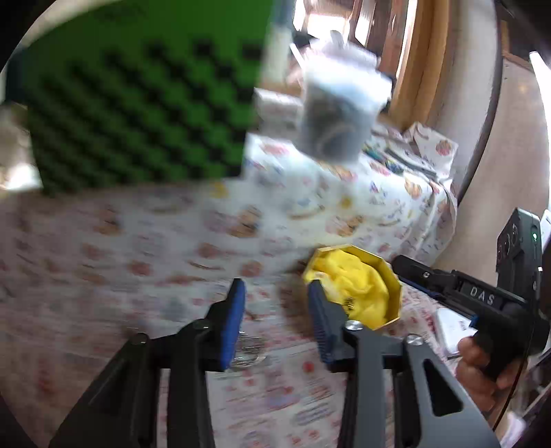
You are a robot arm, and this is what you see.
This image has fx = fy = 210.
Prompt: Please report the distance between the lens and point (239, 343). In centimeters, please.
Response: 18.8 centimeters

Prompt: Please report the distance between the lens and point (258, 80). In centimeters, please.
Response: 9.9 centimeters

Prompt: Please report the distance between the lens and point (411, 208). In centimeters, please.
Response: 25.9 centimeters

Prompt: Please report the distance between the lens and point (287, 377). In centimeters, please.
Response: 16.6 centimeters

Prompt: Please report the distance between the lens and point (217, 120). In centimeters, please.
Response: 11.0 centimeters

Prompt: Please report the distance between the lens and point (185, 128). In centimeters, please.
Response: 10.6 centimeters

